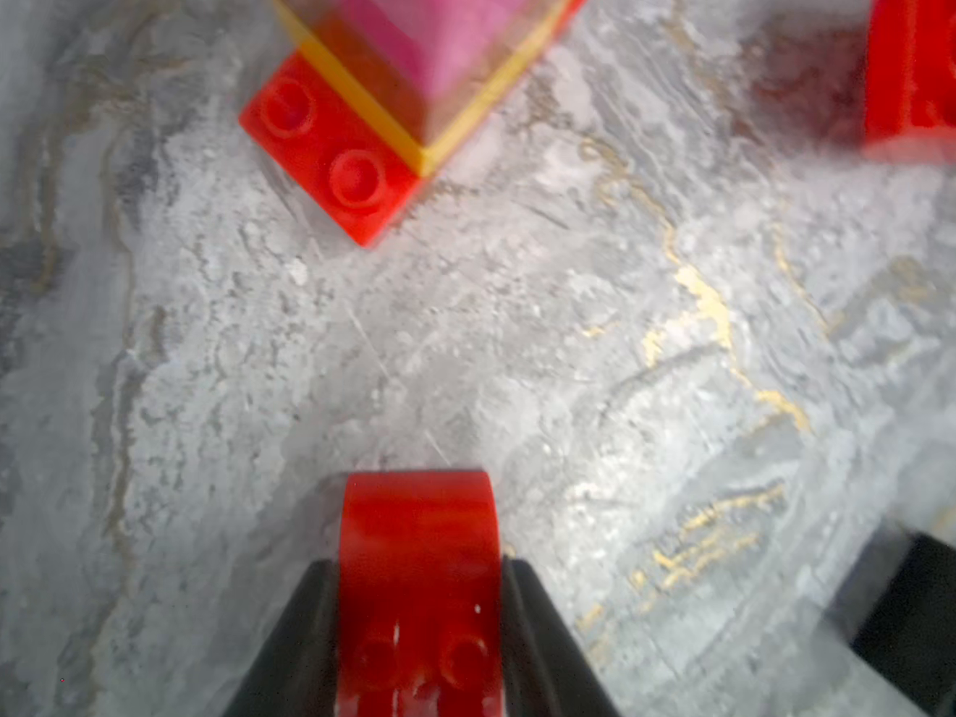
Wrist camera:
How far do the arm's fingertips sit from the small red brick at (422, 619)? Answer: roughly 0.4 inches
